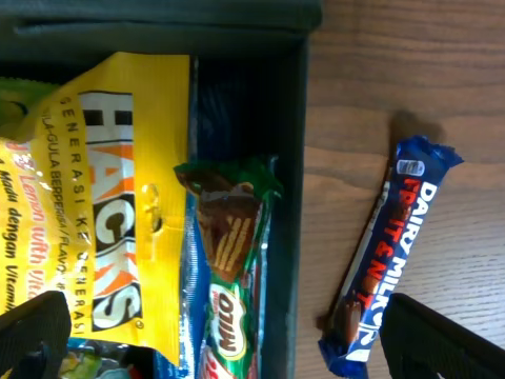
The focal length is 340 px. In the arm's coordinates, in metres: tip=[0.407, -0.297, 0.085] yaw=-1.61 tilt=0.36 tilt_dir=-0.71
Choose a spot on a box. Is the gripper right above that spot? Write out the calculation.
Box: pixel (43, 40)
Going straight down, the gripper lands at: (198, 262)
Offset right in the picture ≈ -0.047 m
Offset up in the picture ≈ 0.074 m
Picture right, in the arm's axes = (cos(yaw), sin(yaw)) = (cos(-1.61), sin(-1.61)) = (-0.039, -0.999)
Picture up, in the arm's axes = (-sin(yaw), cos(yaw)) = (0.999, -0.039)
Move = offset right · picture right + offset up · picture up = -0.047 · (-0.039, -0.999) + 0.074 · (0.999, -0.039) = (0.076, 0.044) m
New position = tip + move = (0.407, -0.297) + (0.076, 0.044) = (0.483, -0.253) m
Length of the move = √(0.076² + 0.044²) = 0.088 m
Lined up (within 0.02 m)? 0.088 ≥ 0.02, so no
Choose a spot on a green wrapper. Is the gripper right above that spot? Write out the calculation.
Green wrapper: pixel (235, 187)
Going straight down, the gripper lands at: (198, 262)
Offset right in the picture ≈ 0.012 m
Offset up in the picture ≈ 0.030 m
Picture right, in the arm's axes = (cos(yaw), sin(yaw)) = (cos(-1.61), sin(-1.61)) = (-0.039, -0.999)
Picture up, in the arm's axes = (-sin(yaw), cos(yaw)) = (0.999, -0.039)
Move = offset right · picture right + offset up · picture up = 0.012 · (-0.039, -0.999) + 0.030 · (0.999, -0.039) = (0.030, -0.013) m
New position = tip + move = (0.407, -0.297) + (0.030, -0.013) = (0.437, -0.310) m
Length of the move = √(0.030² + (-0.013)²) = 0.033 m
Lined up (within 0.02 m)? 0.033 ≥ 0.02, so no
